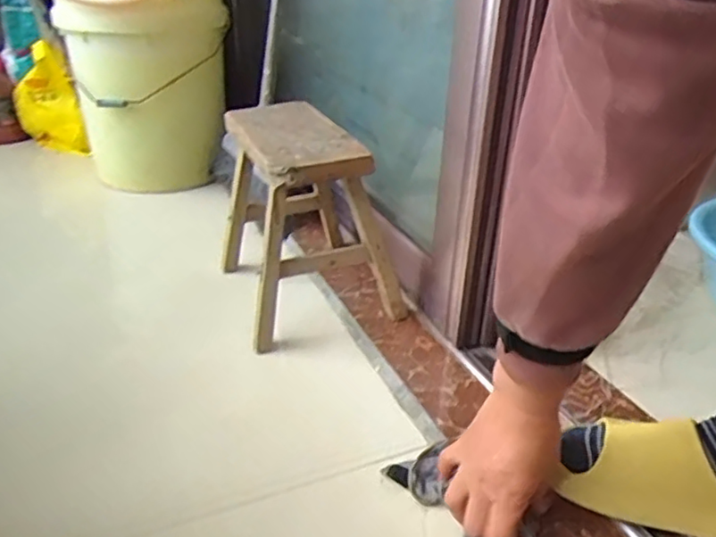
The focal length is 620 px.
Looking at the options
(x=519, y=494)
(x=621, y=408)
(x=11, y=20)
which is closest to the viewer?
(x=519, y=494)

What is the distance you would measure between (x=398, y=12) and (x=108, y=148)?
586 millimetres

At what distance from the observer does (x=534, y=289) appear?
368 millimetres

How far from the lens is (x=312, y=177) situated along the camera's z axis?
2.190ft

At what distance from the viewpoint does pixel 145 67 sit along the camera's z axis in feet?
3.443

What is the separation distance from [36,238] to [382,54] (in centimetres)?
76.1

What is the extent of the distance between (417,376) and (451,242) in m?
0.161

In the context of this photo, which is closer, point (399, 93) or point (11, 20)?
point (399, 93)

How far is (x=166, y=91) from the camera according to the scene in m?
1.115

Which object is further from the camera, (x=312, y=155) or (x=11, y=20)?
(x=11, y=20)

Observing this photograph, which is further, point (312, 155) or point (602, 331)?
point (312, 155)

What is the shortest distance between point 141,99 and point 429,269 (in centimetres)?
64.1

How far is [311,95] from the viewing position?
38.83 inches

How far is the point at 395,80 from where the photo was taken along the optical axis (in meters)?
1.144

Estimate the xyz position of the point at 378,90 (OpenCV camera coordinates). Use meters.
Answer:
(0.036, -0.319, 1.105)

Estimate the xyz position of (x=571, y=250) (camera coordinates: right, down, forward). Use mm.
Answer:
(113, -10, 325)

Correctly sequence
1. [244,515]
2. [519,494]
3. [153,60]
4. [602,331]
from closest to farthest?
[602,331] < [519,494] < [244,515] < [153,60]

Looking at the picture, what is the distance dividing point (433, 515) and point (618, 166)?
40.3 cm

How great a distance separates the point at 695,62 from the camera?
23.2cm

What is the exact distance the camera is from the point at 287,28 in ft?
3.087

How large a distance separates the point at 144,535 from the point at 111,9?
2.692 feet

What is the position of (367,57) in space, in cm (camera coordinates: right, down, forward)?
(1.6, -36.3, 106.3)

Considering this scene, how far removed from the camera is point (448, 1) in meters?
1.205
